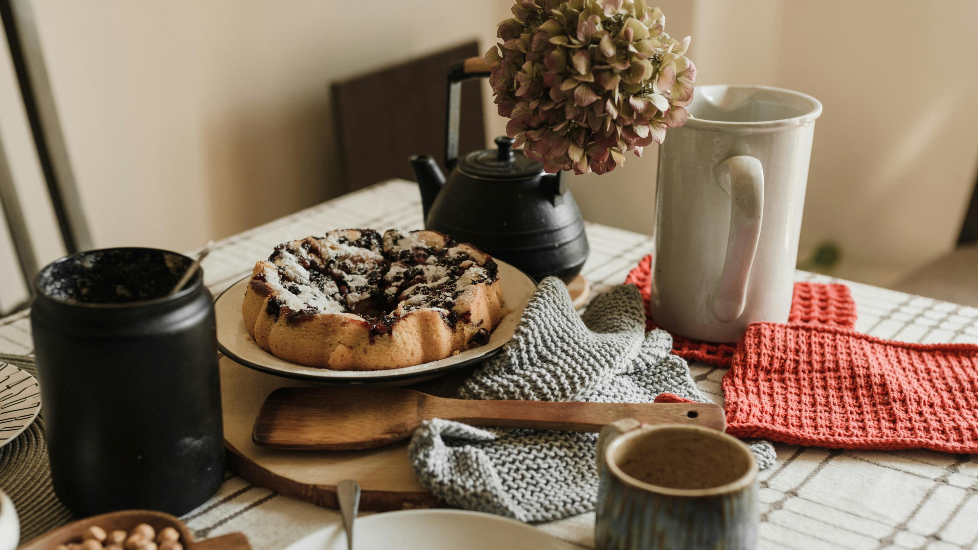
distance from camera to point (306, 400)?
84.8 centimeters
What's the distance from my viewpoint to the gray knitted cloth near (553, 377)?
86.7 centimeters
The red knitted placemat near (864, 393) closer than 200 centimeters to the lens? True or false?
true
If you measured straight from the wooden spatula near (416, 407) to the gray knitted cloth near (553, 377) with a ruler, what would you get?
9.3 centimeters
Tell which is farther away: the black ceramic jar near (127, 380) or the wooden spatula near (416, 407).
the wooden spatula
